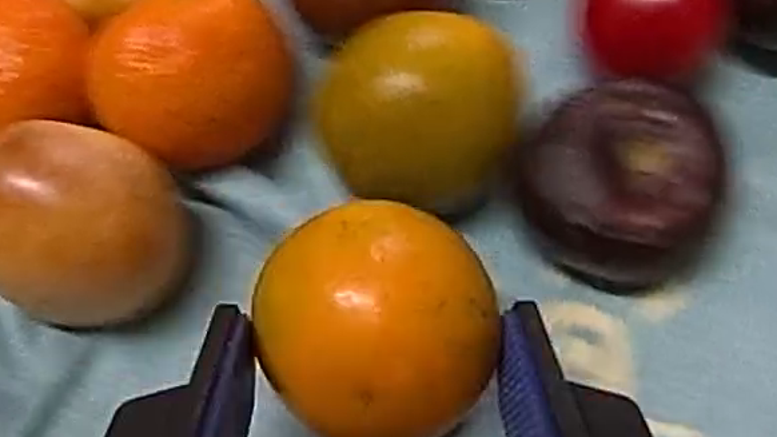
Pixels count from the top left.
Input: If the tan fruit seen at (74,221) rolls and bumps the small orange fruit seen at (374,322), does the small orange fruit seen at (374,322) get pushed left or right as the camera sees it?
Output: right
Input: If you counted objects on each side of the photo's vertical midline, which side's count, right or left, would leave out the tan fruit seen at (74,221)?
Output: right
